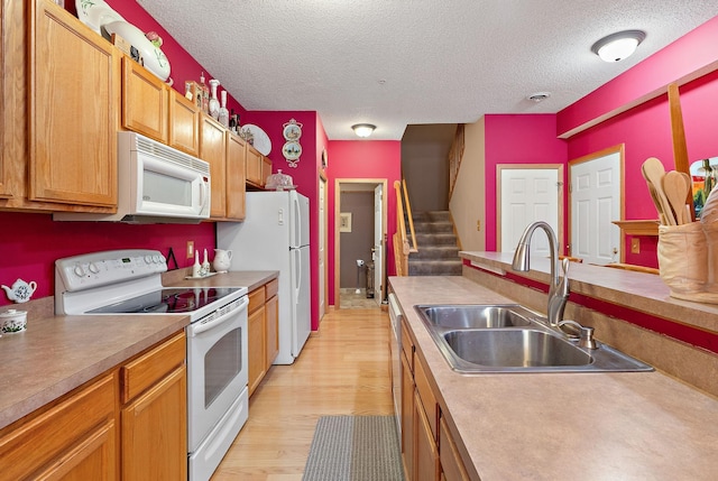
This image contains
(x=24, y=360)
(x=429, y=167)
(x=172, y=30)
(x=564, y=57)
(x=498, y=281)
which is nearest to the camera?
(x=24, y=360)

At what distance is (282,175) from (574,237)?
11.6ft

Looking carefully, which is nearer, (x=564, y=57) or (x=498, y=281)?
(x=498, y=281)

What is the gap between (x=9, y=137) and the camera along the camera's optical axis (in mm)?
1176

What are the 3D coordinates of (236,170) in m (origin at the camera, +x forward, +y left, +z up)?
(3.12, 1.05, 0.59)

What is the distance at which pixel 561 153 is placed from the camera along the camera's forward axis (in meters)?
4.60

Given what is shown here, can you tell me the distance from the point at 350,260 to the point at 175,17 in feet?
17.3

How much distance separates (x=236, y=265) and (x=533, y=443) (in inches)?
124

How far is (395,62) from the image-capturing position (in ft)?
10.1

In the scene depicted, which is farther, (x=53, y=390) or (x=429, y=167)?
(x=429, y=167)

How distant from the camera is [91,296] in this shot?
5.84 ft

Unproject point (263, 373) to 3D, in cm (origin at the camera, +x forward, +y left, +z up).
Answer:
(284, 74, -103)

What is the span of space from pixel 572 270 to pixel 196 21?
2746mm

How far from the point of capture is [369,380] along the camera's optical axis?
301 centimetres

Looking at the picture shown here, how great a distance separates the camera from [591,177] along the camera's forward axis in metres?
4.16

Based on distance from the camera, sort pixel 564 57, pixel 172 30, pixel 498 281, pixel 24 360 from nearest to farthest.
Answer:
pixel 24 360 < pixel 498 281 < pixel 172 30 < pixel 564 57

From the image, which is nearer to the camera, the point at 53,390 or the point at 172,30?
the point at 53,390

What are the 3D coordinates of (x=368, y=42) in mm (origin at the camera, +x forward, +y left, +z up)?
(2736, -71, 1481)

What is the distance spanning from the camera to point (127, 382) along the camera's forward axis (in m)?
1.21

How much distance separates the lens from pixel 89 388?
3.45ft

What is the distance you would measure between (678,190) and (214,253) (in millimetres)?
3246

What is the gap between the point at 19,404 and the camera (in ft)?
2.71

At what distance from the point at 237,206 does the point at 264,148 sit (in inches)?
50.0
